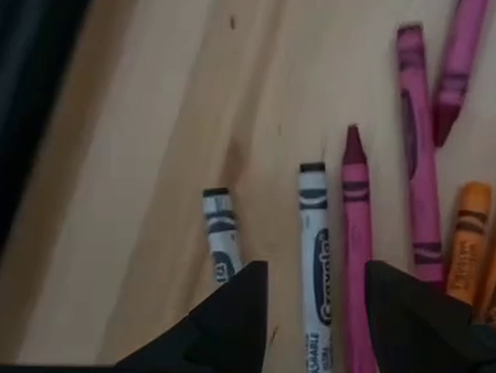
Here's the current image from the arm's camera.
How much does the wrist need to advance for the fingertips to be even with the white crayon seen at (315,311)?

1.2 cm

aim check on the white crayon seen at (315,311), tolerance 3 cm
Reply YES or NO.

YES

